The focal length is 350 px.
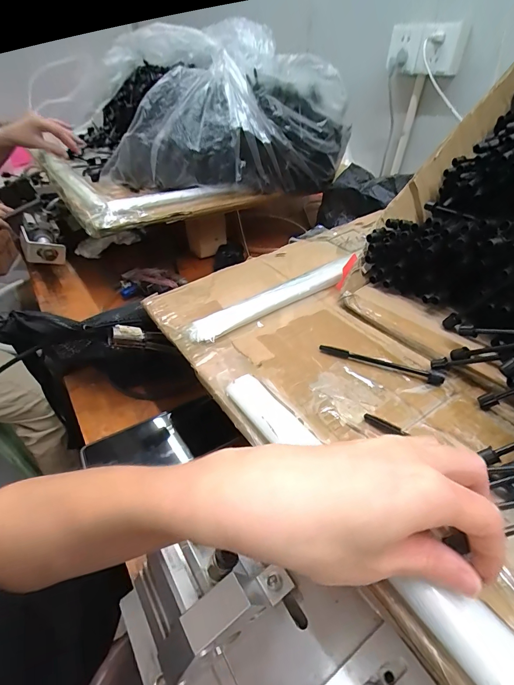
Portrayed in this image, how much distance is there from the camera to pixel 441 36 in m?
0.75

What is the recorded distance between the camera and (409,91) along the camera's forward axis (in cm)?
85.3

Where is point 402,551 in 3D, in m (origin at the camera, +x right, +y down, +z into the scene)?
(0.063, 0.090, 0.151)

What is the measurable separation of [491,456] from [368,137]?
150.2 centimetres

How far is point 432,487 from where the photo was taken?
0.14m

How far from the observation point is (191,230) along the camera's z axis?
0.69 meters

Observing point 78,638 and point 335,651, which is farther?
point 78,638

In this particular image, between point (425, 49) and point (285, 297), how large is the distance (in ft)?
2.51

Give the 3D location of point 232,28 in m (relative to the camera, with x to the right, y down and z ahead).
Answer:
(-0.049, -0.620, 0.692)

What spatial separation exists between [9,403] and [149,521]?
2.481 feet

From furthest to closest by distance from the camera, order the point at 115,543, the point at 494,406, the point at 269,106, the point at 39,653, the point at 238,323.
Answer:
the point at 269,106
the point at 39,653
the point at 238,323
the point at 494,406
the point at 115,543

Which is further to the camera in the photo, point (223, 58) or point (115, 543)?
point (223, 58)

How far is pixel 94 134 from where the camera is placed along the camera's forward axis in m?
0.98

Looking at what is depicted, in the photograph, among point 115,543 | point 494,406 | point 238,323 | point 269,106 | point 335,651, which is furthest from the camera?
point 269,106

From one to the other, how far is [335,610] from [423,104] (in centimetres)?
105.7

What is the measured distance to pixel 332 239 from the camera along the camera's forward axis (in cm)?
48.9

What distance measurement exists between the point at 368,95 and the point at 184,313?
1.42 metres

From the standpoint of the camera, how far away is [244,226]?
2.741 feet

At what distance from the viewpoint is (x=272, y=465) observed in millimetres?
148

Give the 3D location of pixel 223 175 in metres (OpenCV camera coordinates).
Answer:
(-0.057, -0.287, 0.601)

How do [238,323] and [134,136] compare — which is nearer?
[238,323]

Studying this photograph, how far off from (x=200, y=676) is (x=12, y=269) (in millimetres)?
2722

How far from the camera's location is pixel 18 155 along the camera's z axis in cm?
114.4
